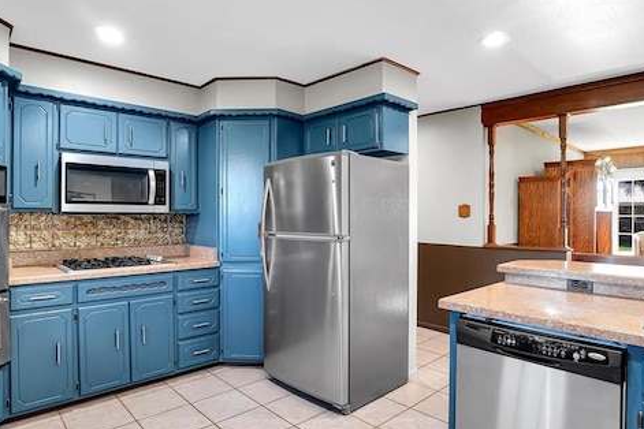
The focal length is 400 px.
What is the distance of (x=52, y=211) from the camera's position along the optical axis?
9.65 ft

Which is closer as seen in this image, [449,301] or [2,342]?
[449,301]

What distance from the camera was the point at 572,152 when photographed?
7.03 m

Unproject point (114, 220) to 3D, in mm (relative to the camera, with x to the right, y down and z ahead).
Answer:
(-1825, 57, 3543)

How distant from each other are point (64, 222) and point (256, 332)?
70.9 inches

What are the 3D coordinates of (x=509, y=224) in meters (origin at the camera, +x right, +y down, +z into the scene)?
(2.21, 0.12, 4.77)

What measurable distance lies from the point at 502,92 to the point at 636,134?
11.3 feet

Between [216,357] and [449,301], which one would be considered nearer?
[449,301]

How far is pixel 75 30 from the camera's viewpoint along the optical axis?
8.46 ft

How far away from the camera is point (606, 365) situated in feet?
4.63

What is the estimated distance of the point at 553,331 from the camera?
1.57 m

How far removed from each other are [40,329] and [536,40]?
376cm

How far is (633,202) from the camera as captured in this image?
22.6ft

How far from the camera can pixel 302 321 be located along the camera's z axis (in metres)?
2.88

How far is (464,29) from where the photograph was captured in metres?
2.56

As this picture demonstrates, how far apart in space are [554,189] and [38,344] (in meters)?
5.07

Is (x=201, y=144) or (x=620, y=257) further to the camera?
(x=201, y=144)

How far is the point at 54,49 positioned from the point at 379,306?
2.94m

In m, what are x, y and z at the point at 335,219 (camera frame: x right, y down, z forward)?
(0.09, 0.03, 2.66)

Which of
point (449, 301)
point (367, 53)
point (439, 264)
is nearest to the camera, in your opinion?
point (449, 301)

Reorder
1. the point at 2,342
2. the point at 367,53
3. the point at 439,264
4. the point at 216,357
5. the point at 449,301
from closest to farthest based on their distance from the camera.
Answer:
the point at 449,301
the point at 2,342
the point at 367,53
the point at 216,357
the point at 439,264

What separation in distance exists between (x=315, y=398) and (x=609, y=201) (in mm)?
5407

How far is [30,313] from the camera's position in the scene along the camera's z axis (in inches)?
101
